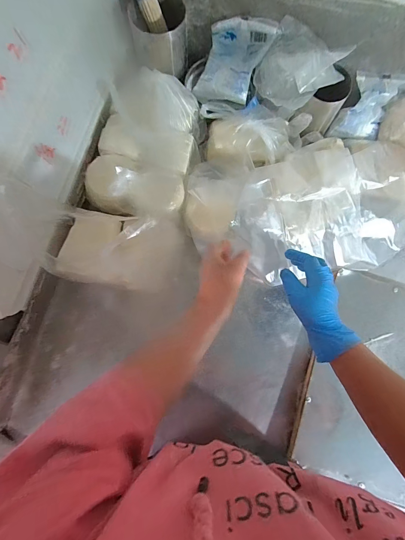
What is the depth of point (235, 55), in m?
0.486
